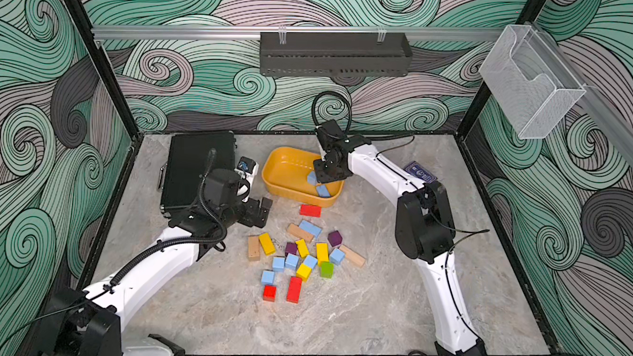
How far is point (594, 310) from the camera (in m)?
0.756
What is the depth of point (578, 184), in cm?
79.8
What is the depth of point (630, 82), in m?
0.676
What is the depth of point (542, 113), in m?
0.786
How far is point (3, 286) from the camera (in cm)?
70.0
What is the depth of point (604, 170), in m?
0.732
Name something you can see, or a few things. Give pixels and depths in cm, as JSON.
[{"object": "blue long block", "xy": [310, 227], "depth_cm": 98.3}, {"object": "blue cube", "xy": [337, 256], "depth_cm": 91.6}, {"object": "yellow small long block", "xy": [302, 249], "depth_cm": 94.4}, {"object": "natural wood block", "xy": [254, 244], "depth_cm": 93.4}, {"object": "yellow long block", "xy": [322, 252], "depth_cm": 93.3}, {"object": "natural wood long block", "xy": [353, 256], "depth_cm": 92.7}]
